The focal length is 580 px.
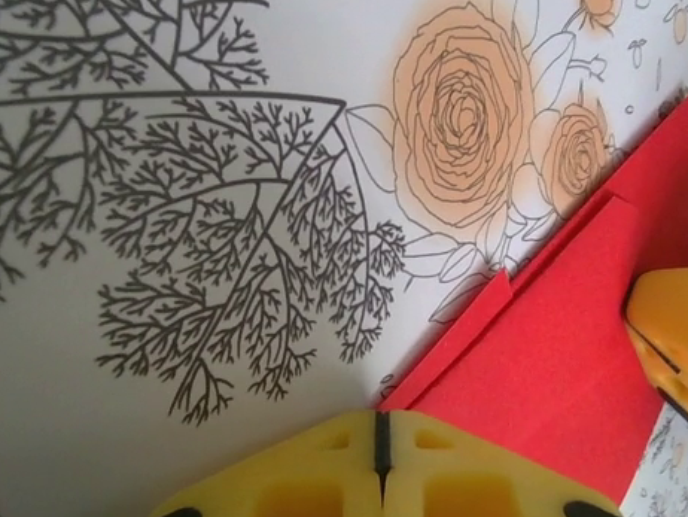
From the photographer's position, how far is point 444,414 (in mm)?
109

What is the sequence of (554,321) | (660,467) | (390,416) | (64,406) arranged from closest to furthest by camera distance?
1. (64,406)
2. (390,416)
3. (554,321)
4. (660,467)

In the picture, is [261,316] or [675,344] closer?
[261,316]

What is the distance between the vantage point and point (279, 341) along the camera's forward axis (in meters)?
0.084

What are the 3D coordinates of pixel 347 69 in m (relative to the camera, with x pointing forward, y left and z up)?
(0.083, -0.001, 0.028)

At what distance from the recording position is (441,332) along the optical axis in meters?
0.108

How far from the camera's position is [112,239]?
0.218ft

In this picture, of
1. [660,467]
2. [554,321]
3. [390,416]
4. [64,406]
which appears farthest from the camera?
[660,467]

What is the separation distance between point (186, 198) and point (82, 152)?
1.3 centimetres

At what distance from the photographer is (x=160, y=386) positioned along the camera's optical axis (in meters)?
0.073

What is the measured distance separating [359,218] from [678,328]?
0.101 m

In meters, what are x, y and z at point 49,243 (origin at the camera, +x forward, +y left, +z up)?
(0.062, 0.031, 0.002)

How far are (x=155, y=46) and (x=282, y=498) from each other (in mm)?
56

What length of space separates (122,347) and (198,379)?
0.011 metres

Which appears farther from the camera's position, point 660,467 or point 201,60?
point 660,467

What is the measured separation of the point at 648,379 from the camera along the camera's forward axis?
172mm

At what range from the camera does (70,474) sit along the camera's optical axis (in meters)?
0.068

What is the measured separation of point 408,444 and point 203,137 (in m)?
0.048

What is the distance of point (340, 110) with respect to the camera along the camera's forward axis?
84 millimetres

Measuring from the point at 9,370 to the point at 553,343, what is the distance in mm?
108

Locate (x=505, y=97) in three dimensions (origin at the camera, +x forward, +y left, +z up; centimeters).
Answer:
(10.9, -3.1, 3.1)

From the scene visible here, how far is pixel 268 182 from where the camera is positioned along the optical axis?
7.8cm

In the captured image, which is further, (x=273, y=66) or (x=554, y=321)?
(x=554, y=321)
